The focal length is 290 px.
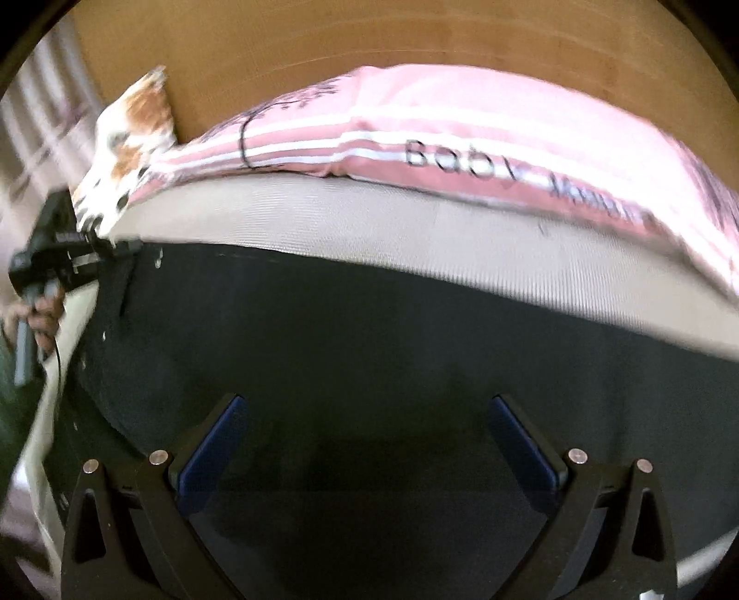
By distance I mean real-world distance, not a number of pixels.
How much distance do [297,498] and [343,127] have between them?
0.892ft

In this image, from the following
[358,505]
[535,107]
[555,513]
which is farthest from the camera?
[535,107]

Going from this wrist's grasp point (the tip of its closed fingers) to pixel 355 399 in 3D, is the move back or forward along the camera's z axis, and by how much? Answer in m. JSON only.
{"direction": "forward", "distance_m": 0.026}

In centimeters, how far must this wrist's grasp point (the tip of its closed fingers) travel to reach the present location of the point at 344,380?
3.6

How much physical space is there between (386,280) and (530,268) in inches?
4.13

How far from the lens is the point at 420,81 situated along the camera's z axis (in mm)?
177

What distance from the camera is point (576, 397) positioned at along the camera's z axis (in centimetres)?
12.8

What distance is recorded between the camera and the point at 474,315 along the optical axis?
0.167m

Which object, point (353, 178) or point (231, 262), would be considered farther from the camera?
point (353, 178)

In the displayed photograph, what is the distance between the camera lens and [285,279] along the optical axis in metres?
0.207

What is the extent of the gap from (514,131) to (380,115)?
0.344 feet

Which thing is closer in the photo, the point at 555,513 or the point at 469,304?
the point at 555,513

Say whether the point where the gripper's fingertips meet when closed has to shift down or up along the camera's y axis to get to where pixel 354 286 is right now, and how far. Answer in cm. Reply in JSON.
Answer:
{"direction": "up", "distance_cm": 5.5}

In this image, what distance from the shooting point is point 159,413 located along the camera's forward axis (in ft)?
0.539

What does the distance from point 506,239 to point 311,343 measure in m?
0.162

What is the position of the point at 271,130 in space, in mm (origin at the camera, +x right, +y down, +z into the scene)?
(-99, -188, 237)

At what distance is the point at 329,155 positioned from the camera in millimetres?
232

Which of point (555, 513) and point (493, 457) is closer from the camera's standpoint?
point (555, 513)

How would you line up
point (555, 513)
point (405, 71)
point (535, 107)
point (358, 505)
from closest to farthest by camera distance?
point (555, 513) → point (358, 505) → point (535, 107) → point (405, 71)

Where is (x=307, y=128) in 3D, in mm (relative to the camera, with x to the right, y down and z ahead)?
(-56, -173, 221)

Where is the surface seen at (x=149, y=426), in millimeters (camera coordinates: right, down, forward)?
(-167, 86, 158)

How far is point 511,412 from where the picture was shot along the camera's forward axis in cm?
9.1

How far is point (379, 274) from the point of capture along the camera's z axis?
0.195 m

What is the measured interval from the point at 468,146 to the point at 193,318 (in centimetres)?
25.1

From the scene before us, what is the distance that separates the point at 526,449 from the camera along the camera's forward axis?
0.075 metres

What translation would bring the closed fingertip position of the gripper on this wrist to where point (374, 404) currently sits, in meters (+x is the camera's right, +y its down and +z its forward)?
(0.003, 0.013, 0.023)

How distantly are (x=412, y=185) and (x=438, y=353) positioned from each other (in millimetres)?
150
